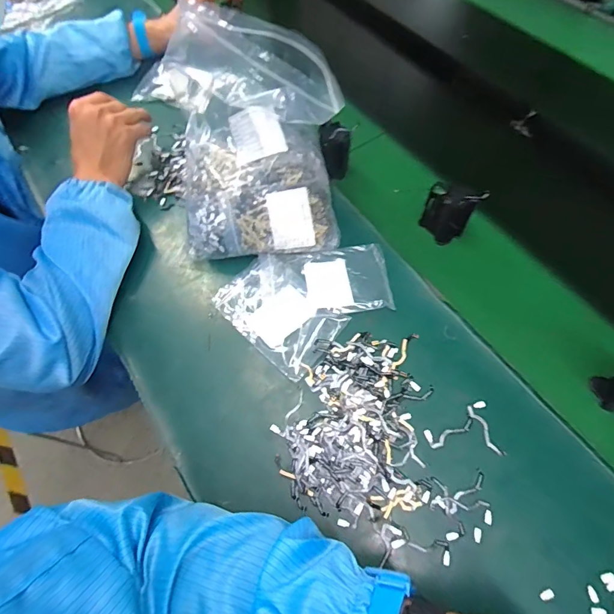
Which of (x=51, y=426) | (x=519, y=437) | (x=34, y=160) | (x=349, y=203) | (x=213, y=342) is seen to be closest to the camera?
(x=519, y=437)

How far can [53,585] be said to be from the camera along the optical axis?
0.246 meters

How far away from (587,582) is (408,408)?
0.198 m

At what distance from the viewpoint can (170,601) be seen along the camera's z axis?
0.283 metres

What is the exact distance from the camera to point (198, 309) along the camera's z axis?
470mm

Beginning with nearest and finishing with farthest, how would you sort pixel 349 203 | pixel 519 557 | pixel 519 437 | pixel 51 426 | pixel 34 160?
pixel 519 557
pixel 519 437
pixel 349 203
pixel 34 160
pixel 51 426

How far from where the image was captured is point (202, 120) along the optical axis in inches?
18.45

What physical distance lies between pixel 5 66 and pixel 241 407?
0.609 metres

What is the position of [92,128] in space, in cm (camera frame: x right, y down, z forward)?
(-26.0, -21.6, 47.6)

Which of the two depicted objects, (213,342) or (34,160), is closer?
(213,342)

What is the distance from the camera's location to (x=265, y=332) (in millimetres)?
448

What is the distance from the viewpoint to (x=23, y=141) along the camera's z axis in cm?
61.1

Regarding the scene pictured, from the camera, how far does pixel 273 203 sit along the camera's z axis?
0.440 m

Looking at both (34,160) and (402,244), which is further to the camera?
(34,160)

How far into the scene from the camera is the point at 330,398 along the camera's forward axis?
1.340 ft

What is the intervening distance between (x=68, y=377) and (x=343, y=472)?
309 mm

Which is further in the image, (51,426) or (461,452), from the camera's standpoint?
(51,426)

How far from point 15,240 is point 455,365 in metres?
0.620

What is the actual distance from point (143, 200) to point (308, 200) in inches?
9.64

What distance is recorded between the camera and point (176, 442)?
16.02 inches

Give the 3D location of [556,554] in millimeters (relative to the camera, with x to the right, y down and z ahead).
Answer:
(216, 215, 341)

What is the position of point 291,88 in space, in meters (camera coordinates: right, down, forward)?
(-0.015, -0.212, 0.381)

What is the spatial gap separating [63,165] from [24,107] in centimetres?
14.4
